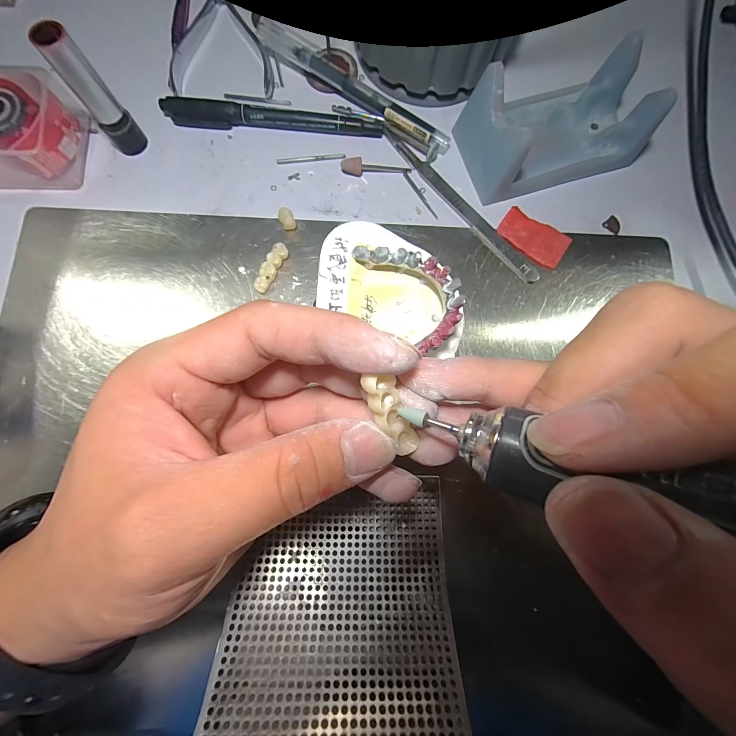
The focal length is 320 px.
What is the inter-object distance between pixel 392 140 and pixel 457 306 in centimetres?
14.7

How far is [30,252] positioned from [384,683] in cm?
28.9

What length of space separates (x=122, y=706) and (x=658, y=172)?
1.440 ft

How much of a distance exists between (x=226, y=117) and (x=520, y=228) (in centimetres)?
20.1

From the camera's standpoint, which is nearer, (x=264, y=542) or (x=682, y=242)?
(x=264, y=542)

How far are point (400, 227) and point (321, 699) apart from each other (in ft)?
0.760

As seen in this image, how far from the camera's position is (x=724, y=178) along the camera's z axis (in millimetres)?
224

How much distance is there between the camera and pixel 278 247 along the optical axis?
0.618ft

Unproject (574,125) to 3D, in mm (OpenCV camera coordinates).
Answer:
(137, -161, 213)

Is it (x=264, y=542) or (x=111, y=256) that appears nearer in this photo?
(x=264, y=542)

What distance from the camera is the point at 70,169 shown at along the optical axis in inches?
7.78

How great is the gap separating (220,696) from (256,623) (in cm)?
2.3

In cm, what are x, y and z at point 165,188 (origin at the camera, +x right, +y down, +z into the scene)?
(-12.8, -11.4, 20.3)

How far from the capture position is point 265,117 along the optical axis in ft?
0.671

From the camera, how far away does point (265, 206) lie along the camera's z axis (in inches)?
7.97

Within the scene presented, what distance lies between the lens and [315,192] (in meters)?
0.206

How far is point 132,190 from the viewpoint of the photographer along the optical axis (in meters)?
0.202

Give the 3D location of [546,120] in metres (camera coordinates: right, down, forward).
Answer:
(0.118, -0.163, 0.211)

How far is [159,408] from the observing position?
0.094 m

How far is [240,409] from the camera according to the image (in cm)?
11.8
